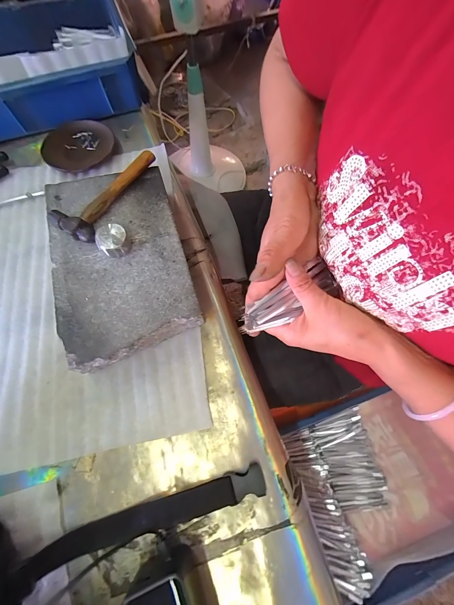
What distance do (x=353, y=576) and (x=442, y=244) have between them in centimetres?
54.6

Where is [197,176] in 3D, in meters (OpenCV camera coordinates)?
(-0.120, -0.520, 1.039)

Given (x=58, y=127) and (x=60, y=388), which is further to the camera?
(x=58, y=127)

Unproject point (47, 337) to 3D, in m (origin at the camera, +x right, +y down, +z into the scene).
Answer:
(-0.221, 0.043, 0.311)

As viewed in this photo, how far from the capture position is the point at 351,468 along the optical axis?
0.506 meters

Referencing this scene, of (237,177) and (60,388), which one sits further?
(237,177)

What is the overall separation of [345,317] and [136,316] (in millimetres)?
212

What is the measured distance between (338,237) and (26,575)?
0.406 m

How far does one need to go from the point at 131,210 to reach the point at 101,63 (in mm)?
266

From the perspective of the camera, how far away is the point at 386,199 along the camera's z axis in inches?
7.38

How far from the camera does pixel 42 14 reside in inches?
20.17

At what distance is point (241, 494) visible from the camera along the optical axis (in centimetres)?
25.7

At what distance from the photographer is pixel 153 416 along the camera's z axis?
29.0 centimetres

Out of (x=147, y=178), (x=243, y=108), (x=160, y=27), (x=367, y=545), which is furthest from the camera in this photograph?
(x=160, y=27)

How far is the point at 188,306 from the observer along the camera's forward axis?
0.278 metres

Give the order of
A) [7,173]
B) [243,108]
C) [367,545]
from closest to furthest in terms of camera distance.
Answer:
1. [7,173]
2. [367,545]
3. [243,108]

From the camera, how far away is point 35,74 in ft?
1.297

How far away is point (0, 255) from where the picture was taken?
36.5 cm

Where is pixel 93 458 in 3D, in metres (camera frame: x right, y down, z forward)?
(-0.146, 0.171, 0.277)

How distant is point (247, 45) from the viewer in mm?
1283

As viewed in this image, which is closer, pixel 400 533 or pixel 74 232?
pixel 74 232

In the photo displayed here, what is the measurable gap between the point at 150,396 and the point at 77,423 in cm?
8.5

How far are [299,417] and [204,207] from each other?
0.446 m
